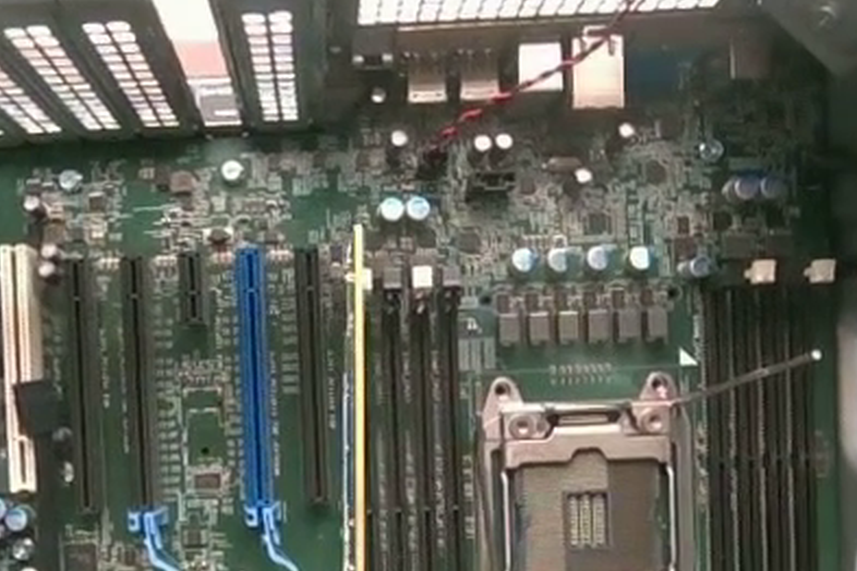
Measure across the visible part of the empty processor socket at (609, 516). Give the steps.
Real span ≈ 7.7 cm
Opposite edges: (478, 522), (692, 513)
Span in pixels = √((692 - 478)² + (522 - 513)²) = 214 px
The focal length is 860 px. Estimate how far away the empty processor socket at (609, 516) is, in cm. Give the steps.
Distance from the camera = focal length · real span / span in pixels = 860 · 7.7 / 214 = 30.9 cm
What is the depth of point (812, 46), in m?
0.253
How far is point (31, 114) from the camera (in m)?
0.276
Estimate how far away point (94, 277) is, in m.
0.307
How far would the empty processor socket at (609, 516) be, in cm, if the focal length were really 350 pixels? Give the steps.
Distance from the camera = focal length · real span / span in pixels = 350 · 7.7 / 214 = 12.6 cm
